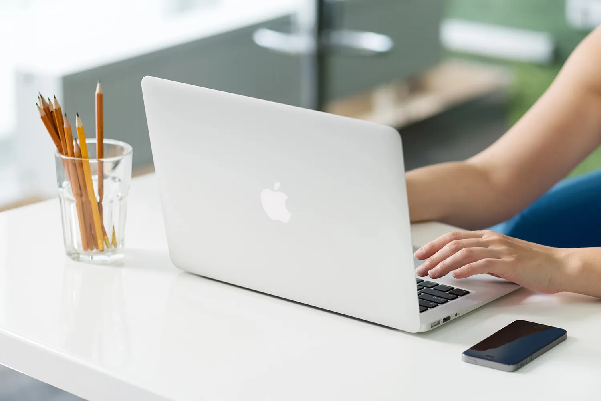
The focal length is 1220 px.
In camera coordinates, the smartphone at (x=514, y=345) has a depth of 110.8cm.
In camera coordinates, the pencil at (x=100, y=155) has a depth of 128.5cm.
By my estimate, the laptop at (x=295, y=206) is 114.0cm from the camera.
The camera sees the spot at pixel (x=433, y=180) at a depth of 141.7cm.
